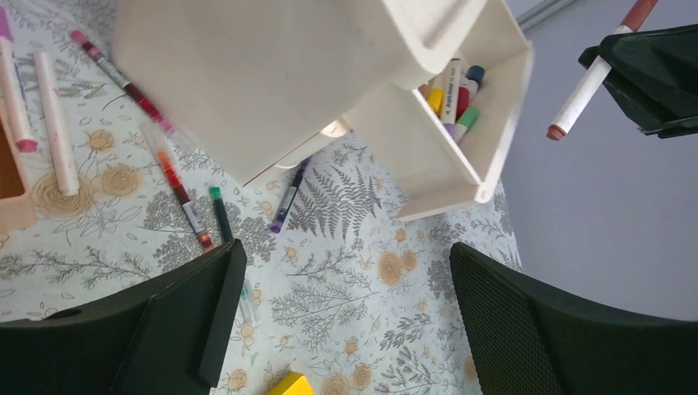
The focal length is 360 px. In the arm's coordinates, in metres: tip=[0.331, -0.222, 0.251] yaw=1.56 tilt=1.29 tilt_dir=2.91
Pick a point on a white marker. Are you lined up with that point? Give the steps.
White marker: at (54, 111)
Where the gripper would land if it went straight down: (187, 288)
Error right in the picture: about -0.127 m
Error up in the picture: about 0.133 m
Picture right, in the arm's axes = (cos(yaw), sin(yaw)) = (cos(1.56), sin(1.56)) = (0.011, 1.000)
Picture up, in the arm's axes = (-sin(yaw), cos(yaw)) = (-1.000, 0.011)
Move = error right * picture right + error up * picture up = -0.127 * (0.011, 1.000) + 0.133 * (-1.000, 0.011) = (-0.134, -0.126) m
Goal = tip + move = (0.331, -0.222) + (-0.134, -0.126) = (0.197, -0.348) m
Distance to move = sqrt((-0.134)^2 + (-0.126)^2) = 0.184 m
Lined up (within 0.02 m)? 0.184 >= 0.02, so no
